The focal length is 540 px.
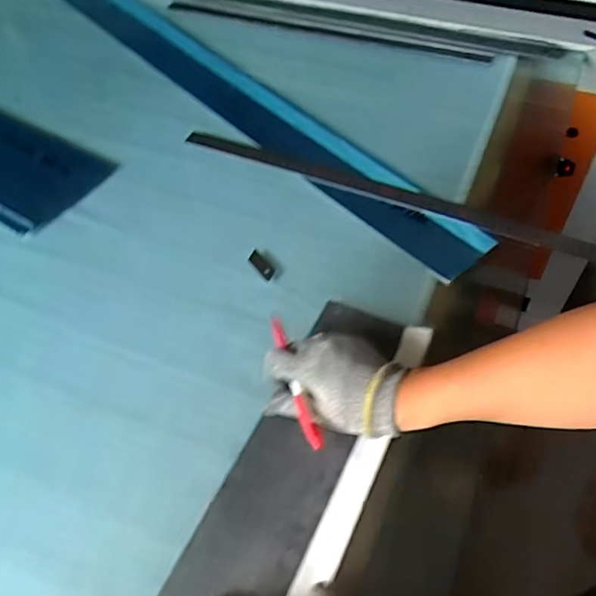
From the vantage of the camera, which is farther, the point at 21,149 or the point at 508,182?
the point at 508,182

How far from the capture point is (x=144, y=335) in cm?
60.6

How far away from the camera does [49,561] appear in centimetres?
47.4

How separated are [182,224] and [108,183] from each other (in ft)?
0.491

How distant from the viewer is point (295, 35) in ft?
3.245

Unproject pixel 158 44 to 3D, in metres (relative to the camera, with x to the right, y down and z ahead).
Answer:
(-0.241, -0.443, 0.966)

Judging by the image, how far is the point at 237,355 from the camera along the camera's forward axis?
1.877ft

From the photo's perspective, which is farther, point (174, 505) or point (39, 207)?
point (39, 207)

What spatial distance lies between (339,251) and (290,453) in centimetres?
24.7

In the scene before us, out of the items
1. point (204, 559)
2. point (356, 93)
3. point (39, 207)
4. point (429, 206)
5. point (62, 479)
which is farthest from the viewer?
point (356, 93)

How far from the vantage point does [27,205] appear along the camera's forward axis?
724 mm

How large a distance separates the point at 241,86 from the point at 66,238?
0.365 metres

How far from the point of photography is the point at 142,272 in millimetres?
663

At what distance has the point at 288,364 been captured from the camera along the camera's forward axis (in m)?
0.477

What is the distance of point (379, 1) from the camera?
1.064 m

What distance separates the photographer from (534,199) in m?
1.029

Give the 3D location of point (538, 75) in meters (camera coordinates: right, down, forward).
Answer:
(0.398, -0.368, 0.864)

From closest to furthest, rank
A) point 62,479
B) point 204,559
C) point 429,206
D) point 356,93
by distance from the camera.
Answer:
point 204,559 < point 62,479 < point 429,206 < point 356,93

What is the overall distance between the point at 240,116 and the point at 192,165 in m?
0.123

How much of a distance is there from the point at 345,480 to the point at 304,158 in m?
0.446

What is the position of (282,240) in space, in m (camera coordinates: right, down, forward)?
(-0.017, -0.069, 0.649)

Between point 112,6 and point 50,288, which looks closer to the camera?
point 50,288

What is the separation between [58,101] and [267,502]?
74.6cm
